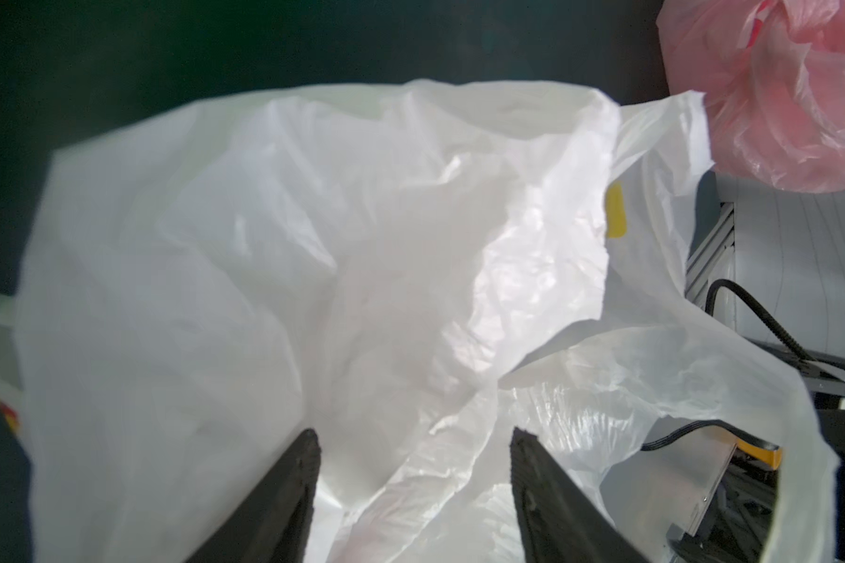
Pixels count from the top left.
To touch the bag at (776, 59), the robot must shift its gripper 264 mm to the right, 115 mm up and 209 mm forward.
